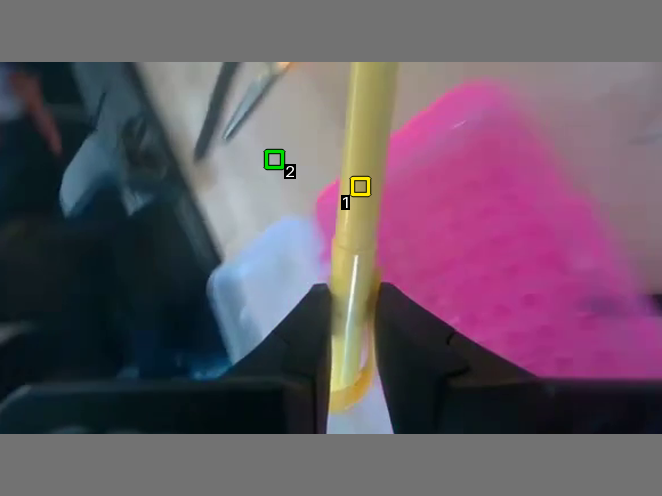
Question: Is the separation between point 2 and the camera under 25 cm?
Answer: no

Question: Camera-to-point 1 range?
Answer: roughly 8.9 cm

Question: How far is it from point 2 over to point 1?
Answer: roughly 23.3 cm

